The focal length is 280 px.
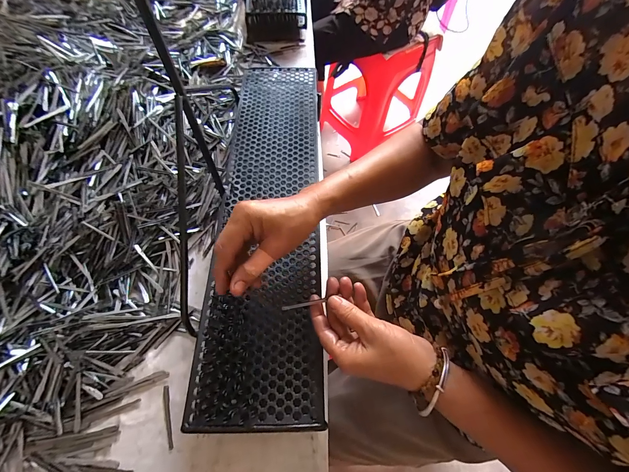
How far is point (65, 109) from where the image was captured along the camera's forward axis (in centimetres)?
42.7

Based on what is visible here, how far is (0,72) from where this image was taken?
1.376ft

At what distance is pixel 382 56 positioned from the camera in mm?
982

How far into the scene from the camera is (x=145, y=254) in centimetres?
40.9

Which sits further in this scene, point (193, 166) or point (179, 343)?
point (193, 166)

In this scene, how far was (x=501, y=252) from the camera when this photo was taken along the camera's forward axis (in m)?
0.241

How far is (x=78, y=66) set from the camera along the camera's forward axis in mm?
489

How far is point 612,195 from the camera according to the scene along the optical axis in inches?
7.00

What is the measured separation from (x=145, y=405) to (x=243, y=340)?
0.513 feet

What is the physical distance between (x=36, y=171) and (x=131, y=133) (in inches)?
5.52

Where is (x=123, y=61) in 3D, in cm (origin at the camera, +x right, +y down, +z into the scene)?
(-39.5, -36.1, 57.4)

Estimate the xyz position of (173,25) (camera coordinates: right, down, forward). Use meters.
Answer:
(-0.377, -0.564, 0.742)

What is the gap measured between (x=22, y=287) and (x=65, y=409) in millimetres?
168

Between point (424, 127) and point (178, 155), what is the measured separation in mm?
407

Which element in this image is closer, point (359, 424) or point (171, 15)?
point (359, 424)

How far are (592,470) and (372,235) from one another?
0.358 metres

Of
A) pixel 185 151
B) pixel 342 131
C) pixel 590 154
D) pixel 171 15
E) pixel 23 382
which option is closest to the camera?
pixel 590 154

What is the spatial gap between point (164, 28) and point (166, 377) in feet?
2.702

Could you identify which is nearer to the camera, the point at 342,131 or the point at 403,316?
the point at 403,316

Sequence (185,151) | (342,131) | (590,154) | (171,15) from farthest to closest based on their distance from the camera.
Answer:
(342,131) → (171,15) → (185,151) → (590,154)

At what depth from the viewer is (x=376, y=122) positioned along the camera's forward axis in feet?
4.020

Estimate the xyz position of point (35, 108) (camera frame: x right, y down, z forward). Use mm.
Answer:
(-411, -188, 407)

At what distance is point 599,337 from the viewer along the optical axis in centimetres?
17.3
